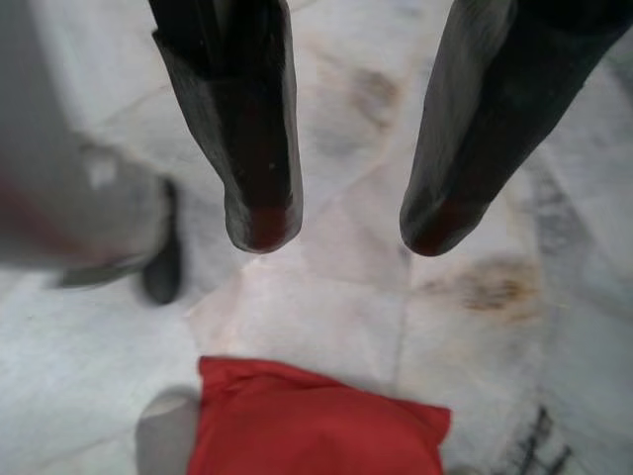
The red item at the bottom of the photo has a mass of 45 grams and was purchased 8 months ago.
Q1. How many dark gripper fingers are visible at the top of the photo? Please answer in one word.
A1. Two

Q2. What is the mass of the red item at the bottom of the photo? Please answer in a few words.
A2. 45 grams

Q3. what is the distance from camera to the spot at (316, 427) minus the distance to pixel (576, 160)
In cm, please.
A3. Approx. -34.3 cm.

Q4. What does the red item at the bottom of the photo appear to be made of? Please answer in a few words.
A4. Fabric or cloth

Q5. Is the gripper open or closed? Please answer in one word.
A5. Open

